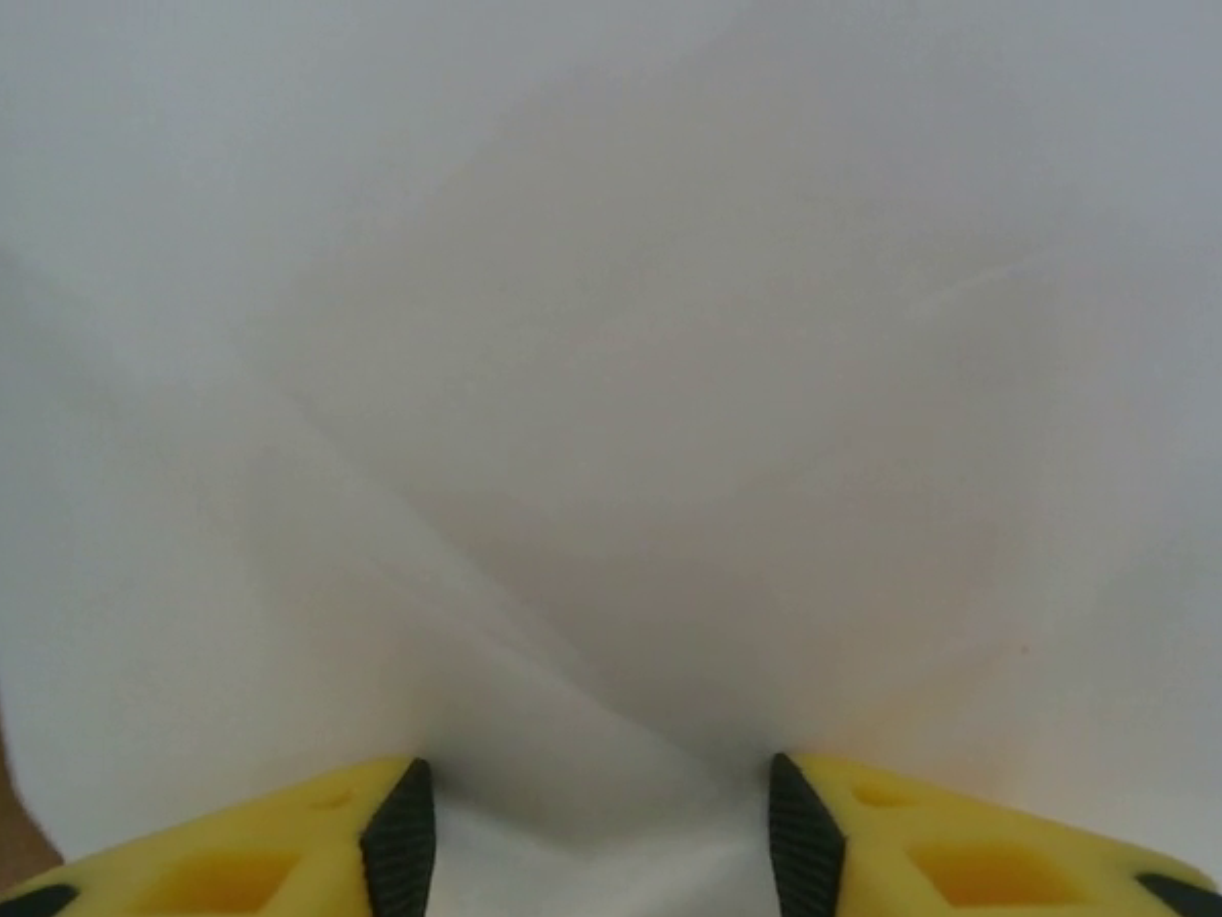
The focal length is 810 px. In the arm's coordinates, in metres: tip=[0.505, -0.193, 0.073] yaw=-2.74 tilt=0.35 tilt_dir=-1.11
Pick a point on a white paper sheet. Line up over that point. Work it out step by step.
White paper sheet: pixel (594, 404)
Going straight down, the gripper lands at: (601, 797)
Offset right in the picture ≈ 0.001 m
Offset up in the picture ≈ 0.045 m
Picture right, in the arm's axes = (cos(yaw), sin(yaw)) = (cos(-2.74), sin(-2.74)) = (-0.920, -0.391)
Picture up, in the arm's axes = (-sin(yaw), cos(yaw)) = (0.391, -0.920)
Move = offset right × picture right + offset up × picture up = 0.001 × (-0.920, -0.391) + 0.045 × (0.391, -0.920) = (0.017, -0.042) m
Target = tip + move = (0.505, -0.193) + (0.017, -0.042) = (0.522, -0.235) m
Distance to move = √(0.017² + (-0.042)²) = 0.045 m
Already lined up (within 0.02 m)? 0.045 ≥ 0.02, so no
